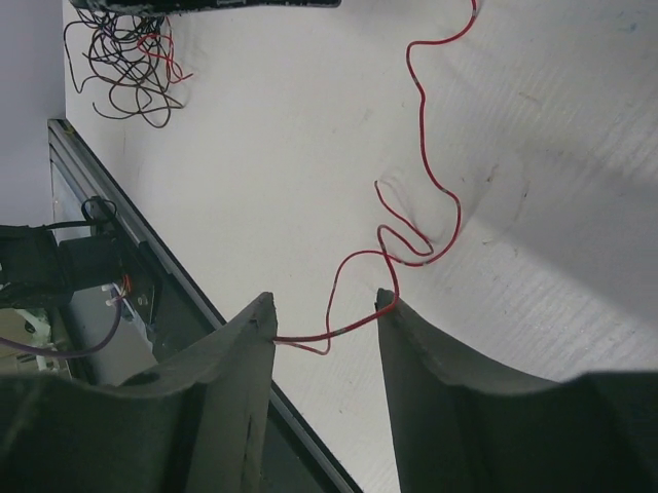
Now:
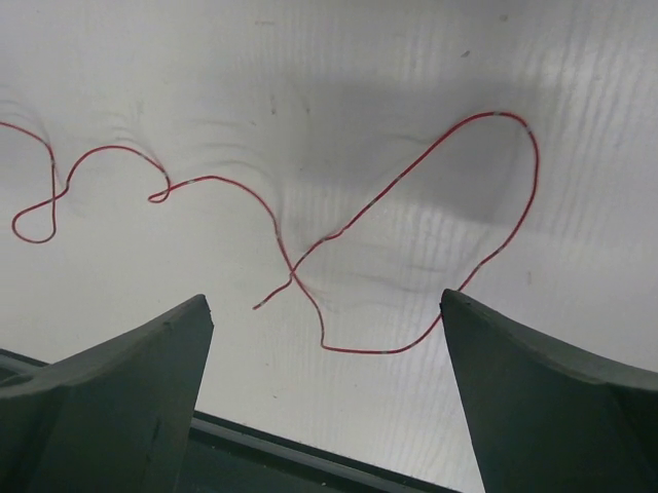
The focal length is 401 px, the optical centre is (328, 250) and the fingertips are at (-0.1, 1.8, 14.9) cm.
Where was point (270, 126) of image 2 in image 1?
[478, 191]
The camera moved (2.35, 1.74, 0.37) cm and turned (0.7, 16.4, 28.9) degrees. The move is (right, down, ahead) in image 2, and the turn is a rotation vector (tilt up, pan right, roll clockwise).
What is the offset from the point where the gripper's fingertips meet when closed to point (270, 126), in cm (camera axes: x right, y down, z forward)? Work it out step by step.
Match in image 1: (478, 191)
Lens distortion: small
Without the rotation = (478, 191) rotated by (-0.7, -16.4, -28.9) degrees = (319, 164)
Shift in x = 319 - 270 = 49 px
Pixels from centre = 319 - 328 = -9 px
Depth = (focal length * move right - pixels from centre * move ahead) / shift = (401 * 2.35 - (-9) * 0.37) / 49 = (942.35 - (-3.33)) / 49 = 945.68 / 49 = 19.3 cm
Right of the camera = (x - centre x) * depth / focal length = (270 - 328) * 19.3 / 401 = -2.8 cm
Down from the camera = (y - centre y) * depth / focal length = (126 - 250) * 19.3 / 401 = -6.0 cm
From the fingertips = (right, down, depth) - fingertips = (-2.8, -6.0, 19.3) - (-0.1, 1.8, 14.9) = (-2.7, -7.8, 4.4) cm
Between the fingers? no
